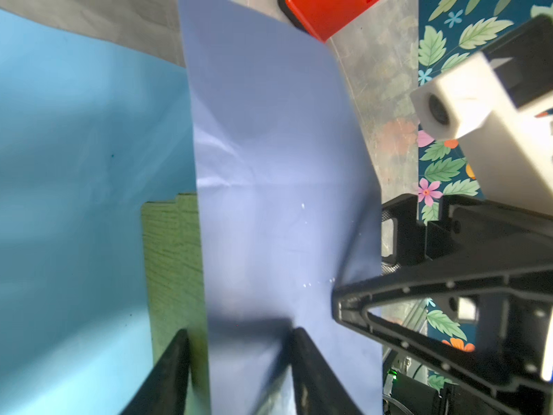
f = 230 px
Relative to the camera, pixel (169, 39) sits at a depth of 4.8 inches.
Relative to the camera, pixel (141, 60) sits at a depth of 4.4 inches.
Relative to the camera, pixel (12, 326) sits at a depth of 3.0 inches.
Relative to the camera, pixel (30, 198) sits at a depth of 3.2 inches.
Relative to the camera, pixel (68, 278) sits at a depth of 3.6 inches.
